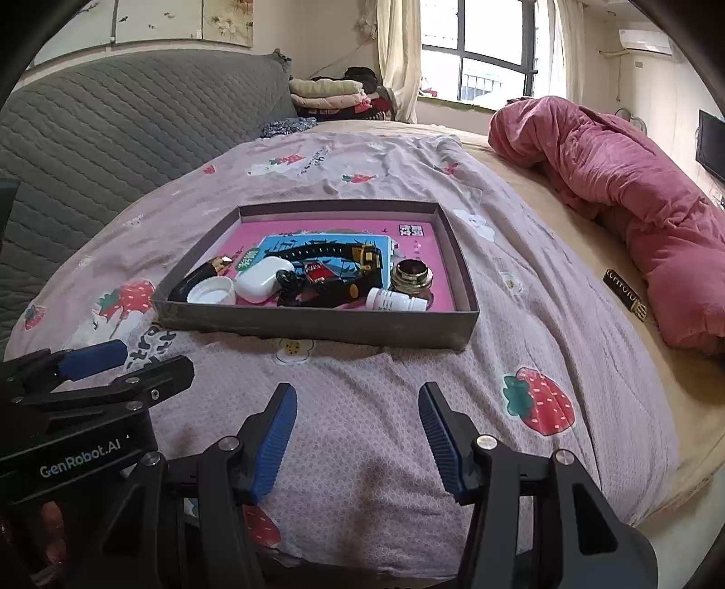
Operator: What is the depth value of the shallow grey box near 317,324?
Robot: ~21.0 centimeters
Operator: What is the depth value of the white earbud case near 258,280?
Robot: ~24.5 centimeters
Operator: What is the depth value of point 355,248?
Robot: ~26.4 centimeters
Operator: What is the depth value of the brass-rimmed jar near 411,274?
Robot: ~22.2 centimeters
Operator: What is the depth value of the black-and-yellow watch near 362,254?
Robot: ~23.6 centimeters
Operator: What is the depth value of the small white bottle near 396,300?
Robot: ~21.0 centimeters
